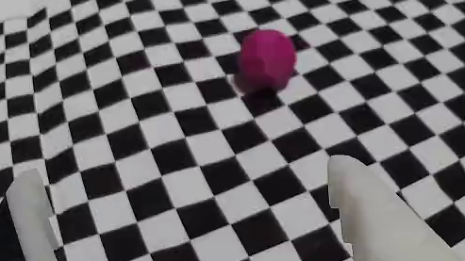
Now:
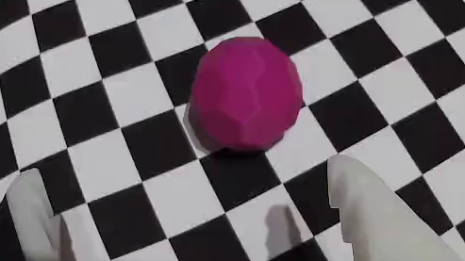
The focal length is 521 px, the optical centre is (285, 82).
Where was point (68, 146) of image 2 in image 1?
[163, 87]
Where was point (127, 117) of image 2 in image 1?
[199, 78]
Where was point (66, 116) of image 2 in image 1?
[163, 75]
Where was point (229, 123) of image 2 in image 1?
[259, 62]
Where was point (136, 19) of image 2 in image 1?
[202, 38]
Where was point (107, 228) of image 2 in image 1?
[185, 123]
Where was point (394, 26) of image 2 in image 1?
[352, 42]
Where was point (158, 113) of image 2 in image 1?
[217, 77]
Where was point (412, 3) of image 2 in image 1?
[363, 32]
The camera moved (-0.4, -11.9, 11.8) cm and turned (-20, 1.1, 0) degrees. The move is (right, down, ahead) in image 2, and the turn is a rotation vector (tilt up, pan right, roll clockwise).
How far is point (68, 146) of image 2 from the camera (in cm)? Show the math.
In image 1: (163, 87)
Lens distortion: too large to triangulate
Depth ≈ 15.9 cm
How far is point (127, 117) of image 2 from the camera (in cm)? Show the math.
In image 1: (199, 78)
Lens distortion: too large to triangulate
Depth ≈ 16.8 cm
